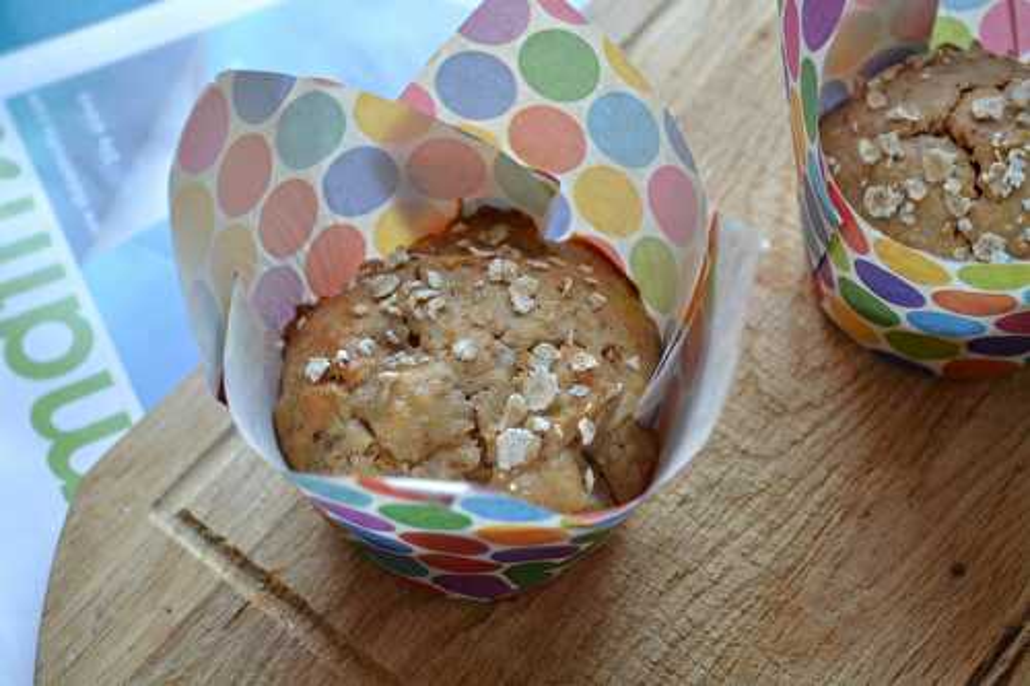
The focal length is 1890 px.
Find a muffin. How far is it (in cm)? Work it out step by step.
Position in the image: (476, 367)
Opposite edges: (283, 367), (649, 371)
Apparent size = sqrt((649 - 283)**2 + (371 - 367)**2) = 366 px
Physical size ~ 6.5 cm
Distance = focal length * physical size / apparent size = 1890 * 6.5 / 366 = 33.6 cm
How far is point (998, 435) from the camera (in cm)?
37.3
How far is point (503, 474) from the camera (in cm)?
32.2
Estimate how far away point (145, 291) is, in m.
0.442
